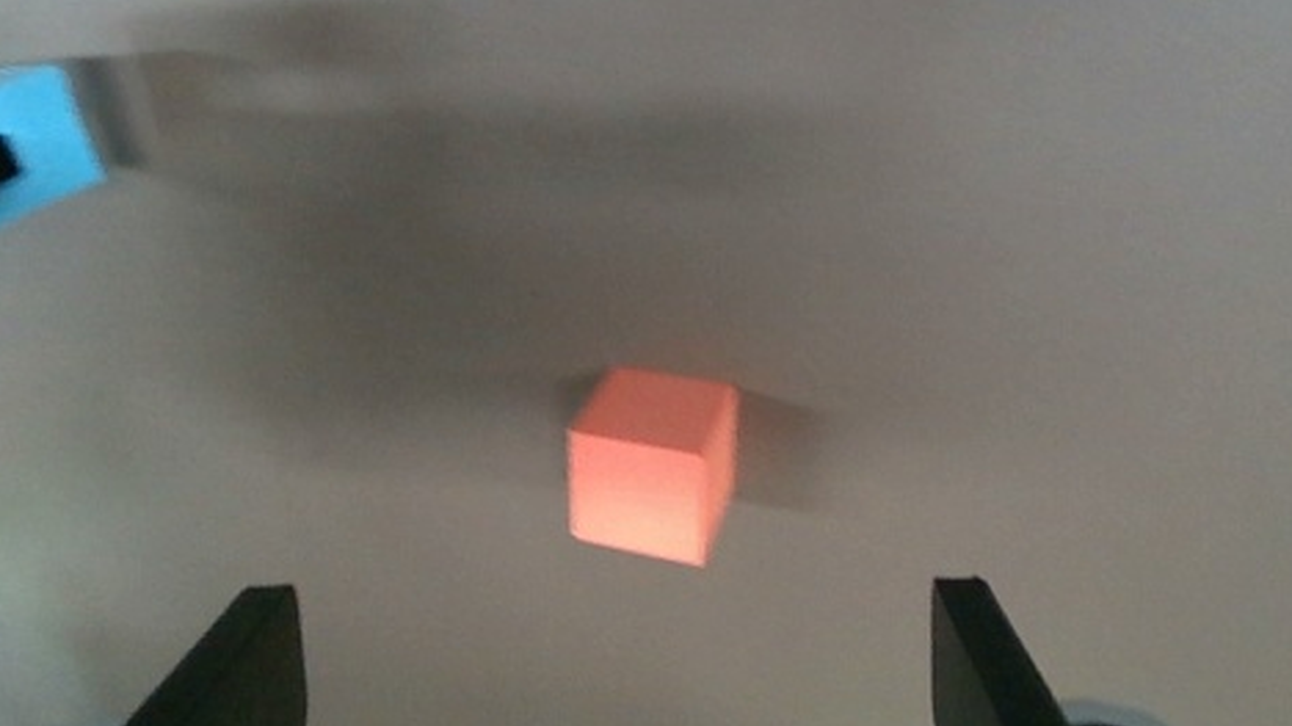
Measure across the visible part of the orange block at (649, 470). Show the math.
True span ~ 8.2 cm
Endpoints: (636, 552), (665, 375)
Apparent span = sqrt((665 - 636)**2 + (552 - 375)**2) = 179 px
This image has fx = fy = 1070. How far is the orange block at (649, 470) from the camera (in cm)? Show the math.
Distance = focal length * true span / apparent span = 1070 * 8.2 / 179 = 49.0 cm
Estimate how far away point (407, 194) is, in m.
0.517
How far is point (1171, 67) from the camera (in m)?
0.398
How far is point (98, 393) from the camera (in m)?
0.635
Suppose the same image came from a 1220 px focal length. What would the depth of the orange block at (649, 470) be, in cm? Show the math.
Distance = focal length * true span / apparent span = 1220 * 8.2 / 179 = 55.9 cm
